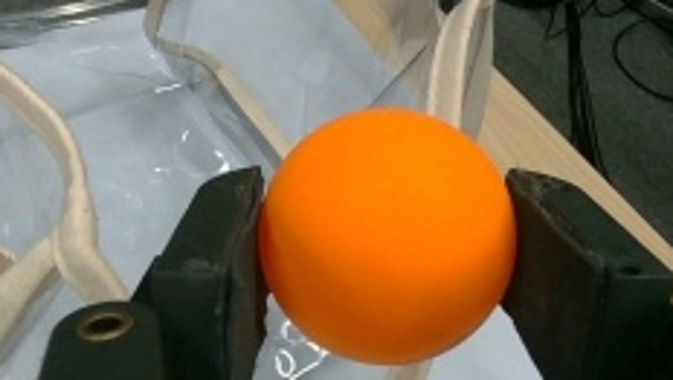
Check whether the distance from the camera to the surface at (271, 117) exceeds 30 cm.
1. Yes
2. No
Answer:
1. Yes
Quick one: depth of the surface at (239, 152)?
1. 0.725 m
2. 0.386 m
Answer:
2. 0.386 m
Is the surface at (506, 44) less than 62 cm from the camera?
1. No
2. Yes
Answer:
1. No
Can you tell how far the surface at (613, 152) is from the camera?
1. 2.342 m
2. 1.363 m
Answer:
2. 1.363 m
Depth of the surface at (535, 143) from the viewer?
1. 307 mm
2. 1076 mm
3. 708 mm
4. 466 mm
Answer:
4. 466 mm
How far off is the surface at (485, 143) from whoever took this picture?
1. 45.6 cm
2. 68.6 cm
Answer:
1. 45.6 cm
